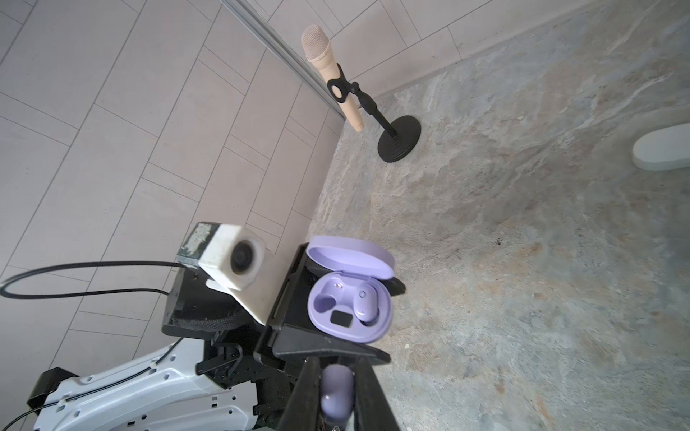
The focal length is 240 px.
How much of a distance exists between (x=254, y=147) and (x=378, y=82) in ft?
1.350

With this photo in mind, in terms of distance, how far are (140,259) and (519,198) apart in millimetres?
779

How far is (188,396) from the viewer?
302 millimetres

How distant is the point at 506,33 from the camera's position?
492 mm

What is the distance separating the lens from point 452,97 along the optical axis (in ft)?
1.742

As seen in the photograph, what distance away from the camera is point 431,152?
0.522m

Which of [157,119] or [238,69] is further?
[238,69]

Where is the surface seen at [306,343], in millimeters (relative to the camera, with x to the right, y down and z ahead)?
(-17, 69, 160)

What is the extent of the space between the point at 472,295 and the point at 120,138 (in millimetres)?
764

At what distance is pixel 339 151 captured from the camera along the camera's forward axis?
793mm

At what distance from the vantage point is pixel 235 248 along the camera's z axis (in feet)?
0.501

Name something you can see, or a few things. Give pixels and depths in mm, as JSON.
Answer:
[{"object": "case", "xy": [348, 302], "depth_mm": 160}]

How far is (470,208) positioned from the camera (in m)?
0.420

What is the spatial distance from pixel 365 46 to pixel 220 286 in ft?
2.264

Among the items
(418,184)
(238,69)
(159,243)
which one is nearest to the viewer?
(418,184)

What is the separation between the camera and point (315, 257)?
0.553ft

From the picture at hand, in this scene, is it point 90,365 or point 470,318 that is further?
point 90,365

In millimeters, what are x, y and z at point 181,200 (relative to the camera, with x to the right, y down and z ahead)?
(-385, -78, 616)
